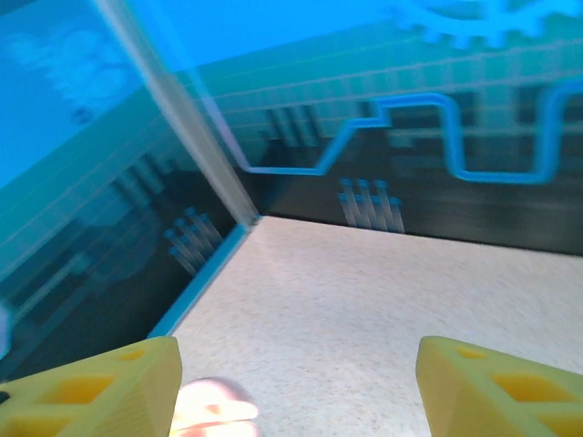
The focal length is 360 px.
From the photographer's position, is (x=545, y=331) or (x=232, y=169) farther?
(x=232, y=169)

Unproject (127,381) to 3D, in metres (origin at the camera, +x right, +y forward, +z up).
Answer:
(-0.032, 0.068, -0.031)

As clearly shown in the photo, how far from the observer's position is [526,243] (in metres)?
0.59

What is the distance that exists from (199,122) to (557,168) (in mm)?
676

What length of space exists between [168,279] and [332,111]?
1.739 feet

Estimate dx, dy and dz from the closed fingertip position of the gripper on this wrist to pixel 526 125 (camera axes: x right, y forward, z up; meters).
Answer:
(0.301, 0.365, 0.161)

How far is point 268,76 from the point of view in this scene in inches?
24.48

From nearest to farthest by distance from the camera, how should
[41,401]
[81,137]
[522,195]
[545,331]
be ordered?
[41,401] → [545,331] → [522,195] → [81,137]

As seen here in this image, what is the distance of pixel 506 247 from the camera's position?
0.61 meters

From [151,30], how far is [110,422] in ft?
2.57

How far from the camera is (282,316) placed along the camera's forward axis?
0.69 metres

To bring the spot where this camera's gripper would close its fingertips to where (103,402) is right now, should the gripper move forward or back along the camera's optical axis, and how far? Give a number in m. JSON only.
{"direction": "back", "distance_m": 0.032}

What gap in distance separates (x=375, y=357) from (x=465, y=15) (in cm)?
48.2

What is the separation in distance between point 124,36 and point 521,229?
793 mm

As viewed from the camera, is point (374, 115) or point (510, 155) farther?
point (374, 115)

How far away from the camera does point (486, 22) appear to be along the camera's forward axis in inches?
15.84

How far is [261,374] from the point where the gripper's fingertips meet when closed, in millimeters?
571

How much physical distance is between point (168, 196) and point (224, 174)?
155mm

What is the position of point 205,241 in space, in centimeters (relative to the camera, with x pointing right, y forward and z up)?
(-22.1, 90.2, -4.9)

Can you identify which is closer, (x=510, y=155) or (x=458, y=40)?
(x=458, y=40)

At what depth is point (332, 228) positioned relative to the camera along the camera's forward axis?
0.81m

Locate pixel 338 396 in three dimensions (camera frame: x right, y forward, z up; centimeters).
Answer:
(6.9, 53.7, -26.4)

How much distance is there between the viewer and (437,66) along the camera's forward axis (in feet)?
1.52

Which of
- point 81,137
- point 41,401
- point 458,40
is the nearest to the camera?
point 41,401

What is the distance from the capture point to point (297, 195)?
822 millimetres

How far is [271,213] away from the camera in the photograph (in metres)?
0.94

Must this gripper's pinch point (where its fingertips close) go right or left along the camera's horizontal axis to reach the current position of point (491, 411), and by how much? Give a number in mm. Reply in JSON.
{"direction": "right", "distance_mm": 32}
